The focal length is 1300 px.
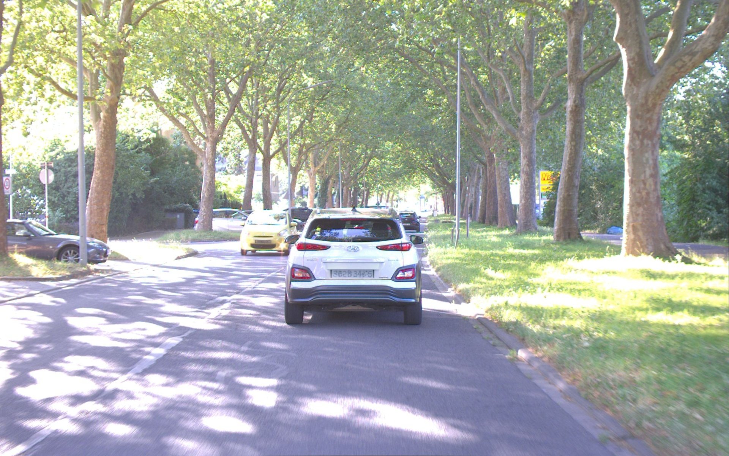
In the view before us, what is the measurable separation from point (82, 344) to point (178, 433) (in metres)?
6.13

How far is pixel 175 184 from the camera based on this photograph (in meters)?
76.5

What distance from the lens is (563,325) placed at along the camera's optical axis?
15.1 m

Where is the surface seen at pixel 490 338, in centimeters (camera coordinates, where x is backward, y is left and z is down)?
(-1564, -155, 137)

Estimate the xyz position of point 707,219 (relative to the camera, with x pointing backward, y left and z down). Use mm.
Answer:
(-47030, -12491, -134)

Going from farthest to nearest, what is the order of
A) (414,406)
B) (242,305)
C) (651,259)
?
1. (651,259)
2. (242,305)
3. (414,406)

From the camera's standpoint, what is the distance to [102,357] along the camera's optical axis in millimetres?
13326

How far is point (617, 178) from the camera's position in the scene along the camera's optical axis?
65757 mm

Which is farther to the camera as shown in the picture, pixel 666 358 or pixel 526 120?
pixel 526 120

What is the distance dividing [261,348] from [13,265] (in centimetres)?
1600

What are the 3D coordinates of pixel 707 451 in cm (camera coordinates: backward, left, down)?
(-761, -202, 132)

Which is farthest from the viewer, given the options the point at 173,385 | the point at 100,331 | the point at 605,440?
the point at 100,331

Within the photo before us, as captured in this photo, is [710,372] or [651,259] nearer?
[710,372]

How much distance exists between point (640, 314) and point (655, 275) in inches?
269

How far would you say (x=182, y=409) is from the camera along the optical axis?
9931 mm

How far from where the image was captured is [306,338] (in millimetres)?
15488

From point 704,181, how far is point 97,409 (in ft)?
132

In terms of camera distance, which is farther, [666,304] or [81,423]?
[666,304]

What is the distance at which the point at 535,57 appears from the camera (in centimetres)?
5555

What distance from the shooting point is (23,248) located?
32.3 metres

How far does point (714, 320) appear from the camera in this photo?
14.8m

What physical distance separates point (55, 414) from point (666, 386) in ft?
15.4

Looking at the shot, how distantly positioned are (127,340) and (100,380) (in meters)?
3.45
